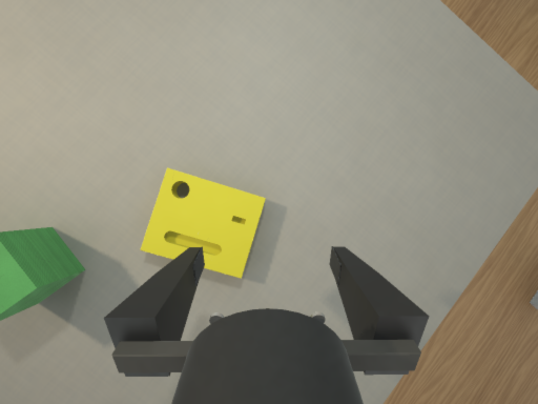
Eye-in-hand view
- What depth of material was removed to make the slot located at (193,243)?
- 0.6 centimetres
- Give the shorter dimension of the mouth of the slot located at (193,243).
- 1.0 centimetres
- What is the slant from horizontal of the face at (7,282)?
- 0 degrees
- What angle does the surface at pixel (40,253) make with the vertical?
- 0 degrees
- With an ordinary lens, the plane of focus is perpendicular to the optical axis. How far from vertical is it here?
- 85 degrees
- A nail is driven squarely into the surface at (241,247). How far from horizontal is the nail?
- 90 degrees
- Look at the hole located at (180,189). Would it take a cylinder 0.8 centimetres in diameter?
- Yep
